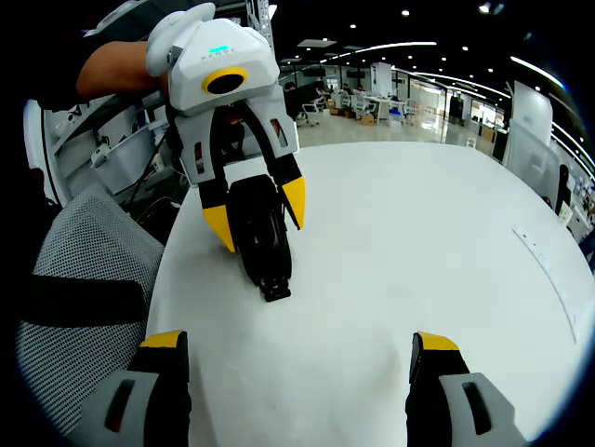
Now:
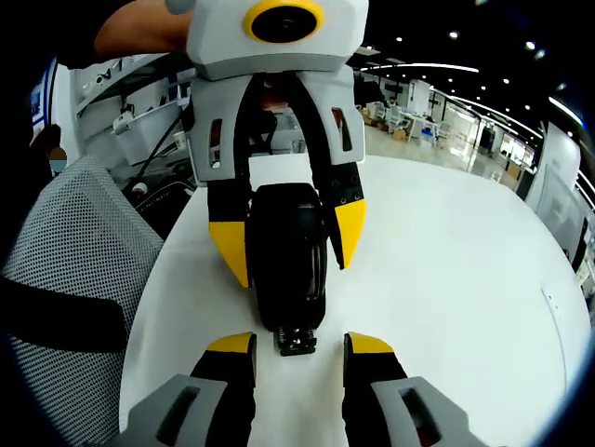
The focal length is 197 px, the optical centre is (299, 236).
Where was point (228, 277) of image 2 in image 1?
[220, 258]
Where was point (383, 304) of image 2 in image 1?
[342, 254]
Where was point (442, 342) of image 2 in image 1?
[401, 277]
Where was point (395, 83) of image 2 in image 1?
[356, 69]
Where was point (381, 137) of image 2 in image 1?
[350, 124]
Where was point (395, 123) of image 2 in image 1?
[362, 108]
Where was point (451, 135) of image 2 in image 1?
[419, 110]
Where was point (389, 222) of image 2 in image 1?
[344, 194]
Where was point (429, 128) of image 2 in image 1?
[397, 107]
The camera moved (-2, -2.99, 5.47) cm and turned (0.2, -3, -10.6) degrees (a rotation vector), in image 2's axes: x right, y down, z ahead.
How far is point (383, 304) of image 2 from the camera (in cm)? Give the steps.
In image 1: (342, 254)
Lens distortion: too large to triangulate
Depth by eye ≈ 15.4 cm
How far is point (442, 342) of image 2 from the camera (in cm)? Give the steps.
In image 1: (401, 277)
Lens distortion: too large to triangulate
Depth by eye ≈ 11.9 cm
